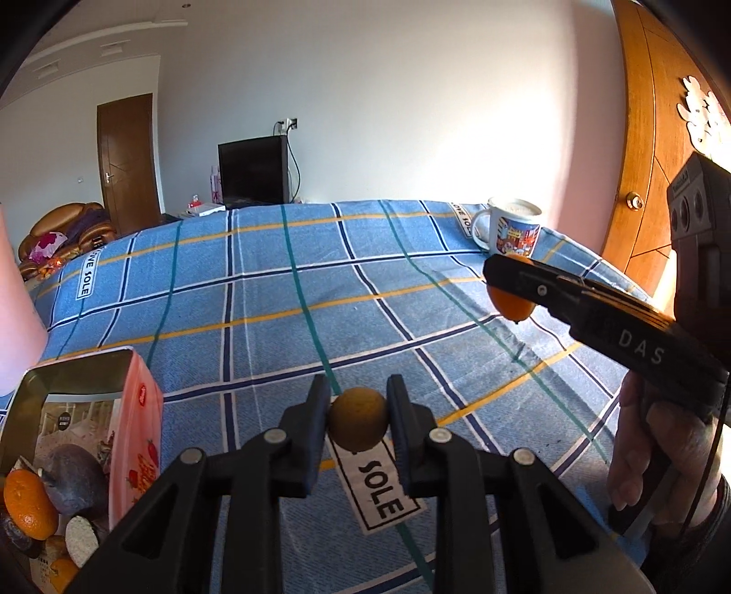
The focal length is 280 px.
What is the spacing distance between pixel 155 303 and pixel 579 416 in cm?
43.6

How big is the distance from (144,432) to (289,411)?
0.381 ft

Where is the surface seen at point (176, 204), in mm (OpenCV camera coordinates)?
(-2402, -1437, 2939)

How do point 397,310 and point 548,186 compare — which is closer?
point 397,310

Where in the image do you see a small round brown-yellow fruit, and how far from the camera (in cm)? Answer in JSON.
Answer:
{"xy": [358, 425], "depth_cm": 9.9}

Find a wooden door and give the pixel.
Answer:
(653, 160)

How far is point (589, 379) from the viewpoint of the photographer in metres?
0.196

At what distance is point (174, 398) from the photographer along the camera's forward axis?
17.1cm

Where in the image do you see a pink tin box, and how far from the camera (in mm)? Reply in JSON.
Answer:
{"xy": [137, 434], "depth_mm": 112}

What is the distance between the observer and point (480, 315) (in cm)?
27.0

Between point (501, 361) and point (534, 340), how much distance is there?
0.189ft

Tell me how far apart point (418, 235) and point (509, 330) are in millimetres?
216

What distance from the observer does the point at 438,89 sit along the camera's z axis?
34.31 inches

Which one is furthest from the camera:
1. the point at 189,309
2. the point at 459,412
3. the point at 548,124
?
the point at 548,124

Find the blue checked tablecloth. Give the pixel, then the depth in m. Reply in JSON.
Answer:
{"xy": [274, 320], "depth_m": 0.255}

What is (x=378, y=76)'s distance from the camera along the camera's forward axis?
0.972 metres

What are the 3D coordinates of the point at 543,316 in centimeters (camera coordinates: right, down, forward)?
(22.1, 0.4, 28.0)

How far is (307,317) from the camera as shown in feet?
0.855

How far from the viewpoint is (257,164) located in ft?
4.802

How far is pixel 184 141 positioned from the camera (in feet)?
7.323

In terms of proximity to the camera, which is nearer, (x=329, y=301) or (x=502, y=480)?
(x=502, y=480)
